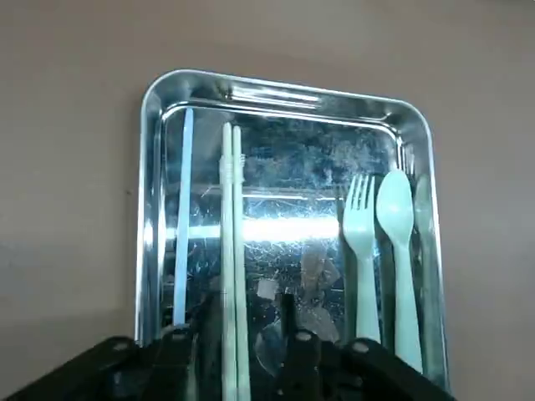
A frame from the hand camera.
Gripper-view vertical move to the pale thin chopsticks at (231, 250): up
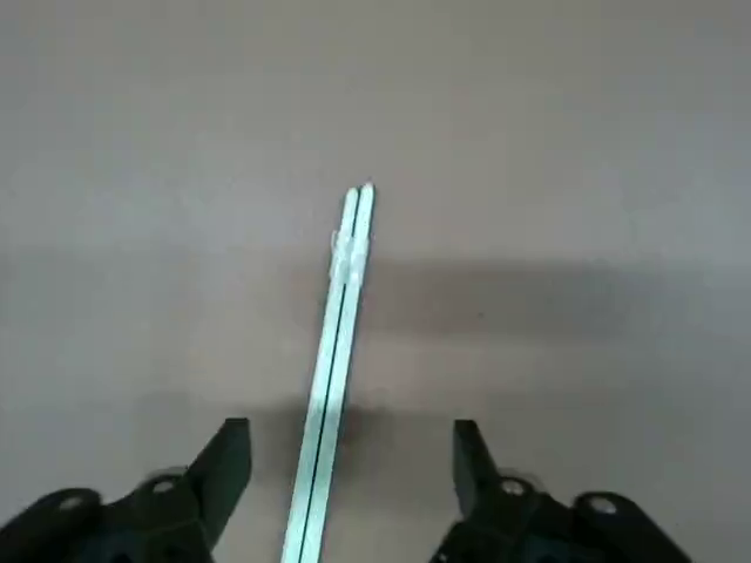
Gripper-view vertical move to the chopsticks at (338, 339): up
